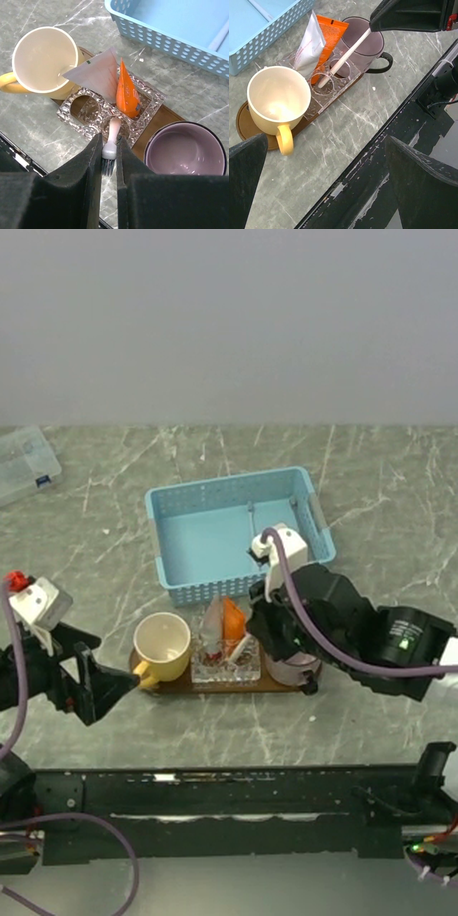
Question: Does the toothbrush at x=344, y=57 appear on the left or right relative to the tool tip?
Answer: right

Question: Is the yellow mug at x=275, y=95 beyond where the jaws end up after a 0.3 m advance along their pointing direction? Yes or no?
Answer: no

Question: How far should you strafe to line up with the tray at x=246, y=126 (m)? Round it. Use signs: + is right.
Answer: -0.14

Question: what's the side-to-side gap from the fingers to the yellow mug at x=275, y=95
(in m) Round it. Count right as positive.
Answer: -0.09

Question: How far ahead of your fingertips is the tray at x=246, y=126, counting only the way the gripper faces (m)? Round it.
Answer: 0.12

Question: What forward distance along the tool axis separates the fingertips from the toothbrush at x=344, y=57 (m)? Round it.
Answer: 0.18

